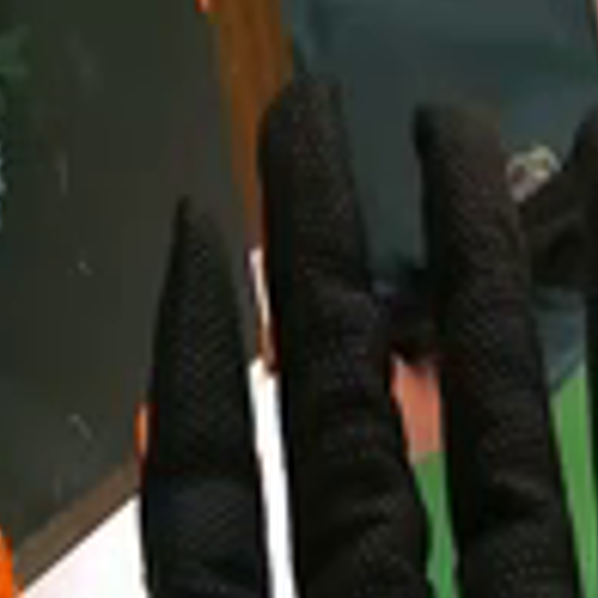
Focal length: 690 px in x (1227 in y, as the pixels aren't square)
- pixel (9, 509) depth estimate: 21.2 cm
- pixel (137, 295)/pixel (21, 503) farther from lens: Pixel (137, 295)
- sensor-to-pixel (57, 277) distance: 24.6 cm
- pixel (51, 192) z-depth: 25.1 cm
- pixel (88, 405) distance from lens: 24.9 cm
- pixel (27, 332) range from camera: 23.1 cm
